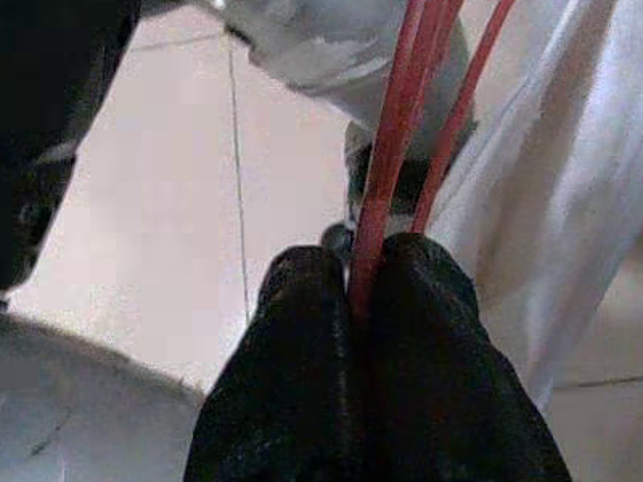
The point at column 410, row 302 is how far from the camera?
7.7 cm
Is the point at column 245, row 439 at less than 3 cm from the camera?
no
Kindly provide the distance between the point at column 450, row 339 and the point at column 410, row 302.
0.8 cm
